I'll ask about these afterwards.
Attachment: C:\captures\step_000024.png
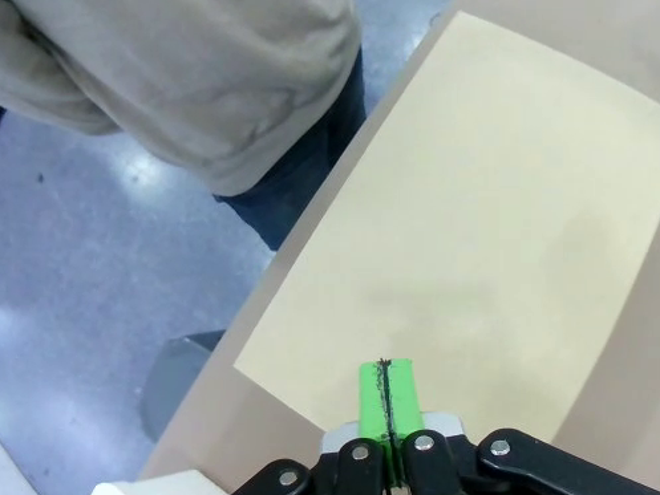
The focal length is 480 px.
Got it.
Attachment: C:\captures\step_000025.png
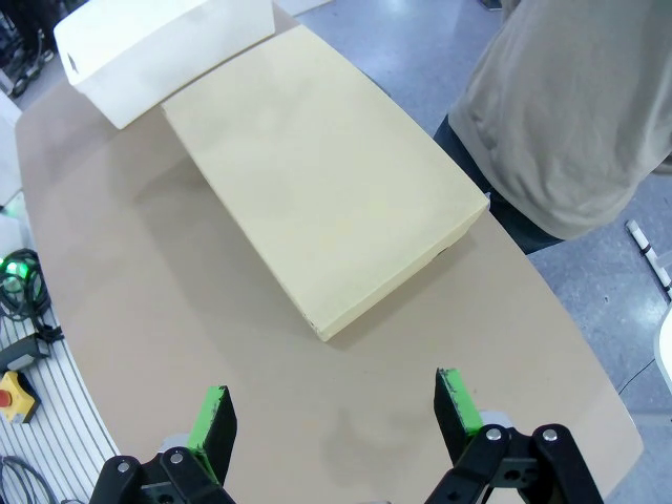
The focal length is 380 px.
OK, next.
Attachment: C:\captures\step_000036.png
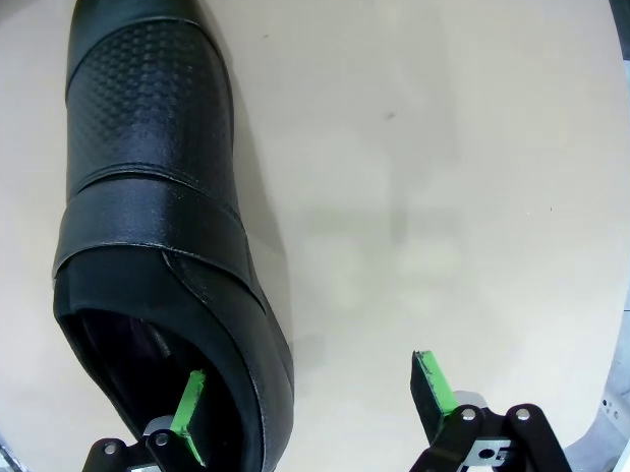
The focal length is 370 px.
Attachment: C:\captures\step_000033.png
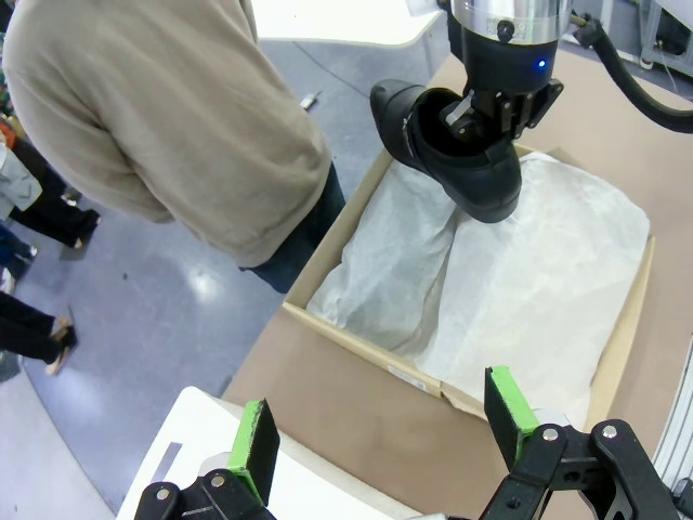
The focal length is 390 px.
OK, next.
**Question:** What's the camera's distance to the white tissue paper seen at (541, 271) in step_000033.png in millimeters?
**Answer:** Approx. 433 mm

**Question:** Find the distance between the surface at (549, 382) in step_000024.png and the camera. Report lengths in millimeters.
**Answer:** Approx. 286 mm

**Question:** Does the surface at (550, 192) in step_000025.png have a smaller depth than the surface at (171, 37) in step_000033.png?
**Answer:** No

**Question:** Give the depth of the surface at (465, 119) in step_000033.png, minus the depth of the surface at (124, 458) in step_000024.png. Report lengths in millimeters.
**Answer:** -1204 mm

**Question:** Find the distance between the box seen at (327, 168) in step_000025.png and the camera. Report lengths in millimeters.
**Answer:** Approx. 378 mm

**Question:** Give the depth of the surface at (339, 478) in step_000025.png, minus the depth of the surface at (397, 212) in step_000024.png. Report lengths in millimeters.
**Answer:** 65 mm

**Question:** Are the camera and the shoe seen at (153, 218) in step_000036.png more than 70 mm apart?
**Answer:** Yes

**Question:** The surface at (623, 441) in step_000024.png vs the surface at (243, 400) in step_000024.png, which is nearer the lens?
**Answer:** The surface at (623, 441) in step_000024.png

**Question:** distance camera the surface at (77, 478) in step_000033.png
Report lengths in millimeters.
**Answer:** Approx. 1600 mm

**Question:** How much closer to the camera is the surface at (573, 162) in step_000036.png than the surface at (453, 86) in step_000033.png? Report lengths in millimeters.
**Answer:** 540 mm

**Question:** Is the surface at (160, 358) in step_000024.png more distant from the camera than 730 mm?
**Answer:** Yes

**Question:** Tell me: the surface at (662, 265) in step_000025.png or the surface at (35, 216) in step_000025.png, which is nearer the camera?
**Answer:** The surface at (35, 216) in step_000025.png

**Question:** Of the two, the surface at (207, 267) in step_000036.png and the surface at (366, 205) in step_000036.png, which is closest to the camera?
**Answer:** The surface at (207, 267) in step_000036.png

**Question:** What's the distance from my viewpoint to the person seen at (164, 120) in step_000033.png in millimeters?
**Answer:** Approx. 439 mm

